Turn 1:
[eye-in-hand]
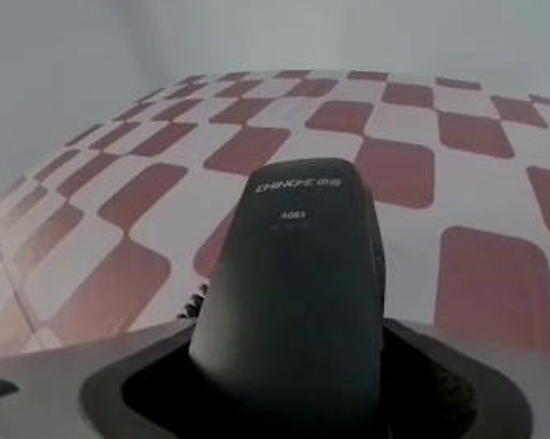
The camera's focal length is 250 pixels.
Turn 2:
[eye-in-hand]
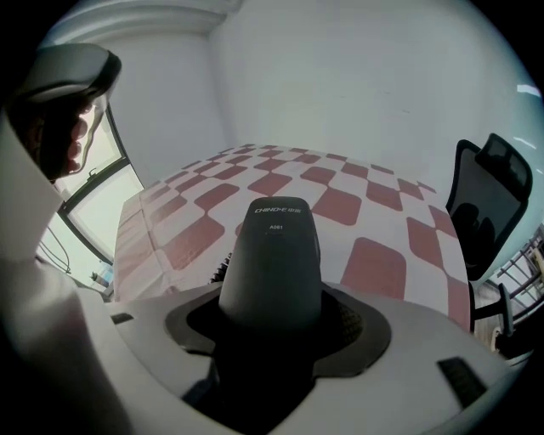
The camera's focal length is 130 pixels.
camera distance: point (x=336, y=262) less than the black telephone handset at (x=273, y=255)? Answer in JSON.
{"answer": false}
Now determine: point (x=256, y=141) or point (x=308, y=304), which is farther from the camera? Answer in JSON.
{"answer": "point (x=256, y=141)"}
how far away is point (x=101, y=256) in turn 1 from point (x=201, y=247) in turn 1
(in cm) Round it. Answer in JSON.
{"answer_cm": 9}
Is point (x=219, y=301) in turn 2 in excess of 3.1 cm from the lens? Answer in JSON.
{"answer": true}
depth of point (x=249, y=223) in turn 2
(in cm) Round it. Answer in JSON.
{"answer_cm": 10}
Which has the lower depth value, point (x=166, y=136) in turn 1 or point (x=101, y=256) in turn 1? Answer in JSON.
{"answer": "point (x=101, y=256) in turn 1"}
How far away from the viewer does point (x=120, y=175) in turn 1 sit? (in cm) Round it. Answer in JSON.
{"answer_cm": 26}
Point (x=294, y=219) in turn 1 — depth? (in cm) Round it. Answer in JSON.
{"answer_cm": 11}
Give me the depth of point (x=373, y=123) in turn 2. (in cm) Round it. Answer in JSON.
{"answer_cm": 27}
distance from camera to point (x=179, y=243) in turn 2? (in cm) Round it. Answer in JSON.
{"answer_cm": 16}
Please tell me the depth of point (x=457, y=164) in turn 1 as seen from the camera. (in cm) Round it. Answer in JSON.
{"answer_cm": 17}
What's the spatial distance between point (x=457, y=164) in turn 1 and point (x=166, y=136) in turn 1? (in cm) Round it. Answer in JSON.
{"answer_cm": 33}
